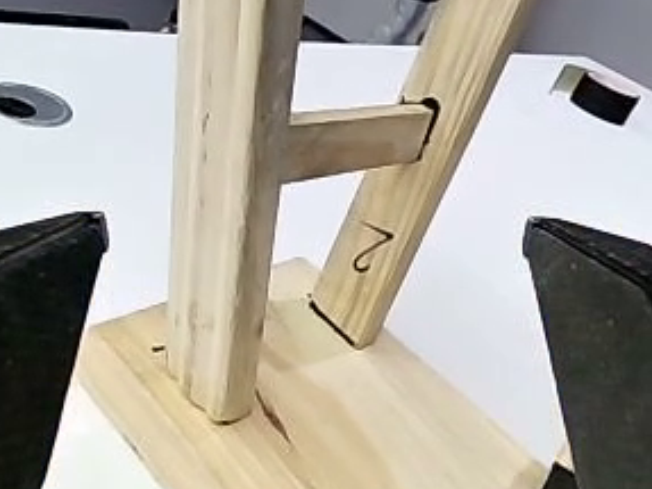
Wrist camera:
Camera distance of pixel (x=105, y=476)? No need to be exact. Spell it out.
Two hundred sixty-six millimetres.
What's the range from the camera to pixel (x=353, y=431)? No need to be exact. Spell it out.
Two hundred ninety-six millimetres.
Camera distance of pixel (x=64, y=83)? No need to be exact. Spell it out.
Five hundred four millimetres.
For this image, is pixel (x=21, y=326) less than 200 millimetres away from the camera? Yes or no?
Yes.
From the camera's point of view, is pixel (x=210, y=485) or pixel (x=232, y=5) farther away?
Pixel (x=210, y=485).
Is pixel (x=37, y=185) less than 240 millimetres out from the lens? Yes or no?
No.
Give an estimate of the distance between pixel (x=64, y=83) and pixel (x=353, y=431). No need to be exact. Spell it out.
Three hundred fifty-three millimetres.
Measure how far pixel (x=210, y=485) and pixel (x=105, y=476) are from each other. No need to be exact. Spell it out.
Forty-three millimetres.
